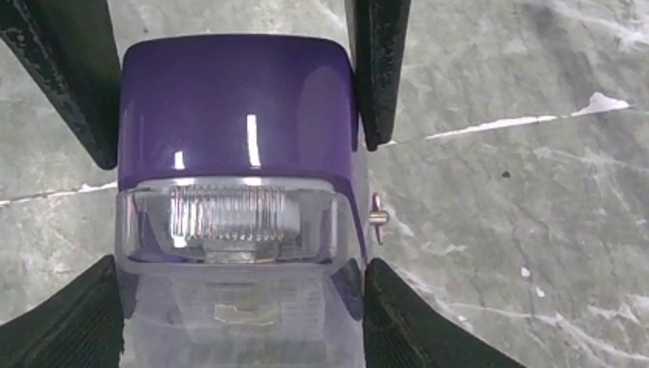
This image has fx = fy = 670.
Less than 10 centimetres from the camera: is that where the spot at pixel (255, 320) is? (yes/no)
no

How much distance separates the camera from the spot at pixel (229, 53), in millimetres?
Approximately 111 millimetres.

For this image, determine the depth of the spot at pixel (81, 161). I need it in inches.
I'd say 12.0 inches.

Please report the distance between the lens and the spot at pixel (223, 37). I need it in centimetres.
I'd say 11.3 centimetres.

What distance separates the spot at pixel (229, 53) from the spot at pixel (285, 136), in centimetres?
Just about 1.7 centimetres.

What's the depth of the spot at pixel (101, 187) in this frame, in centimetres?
Its depth is about 30.2 centimetres.

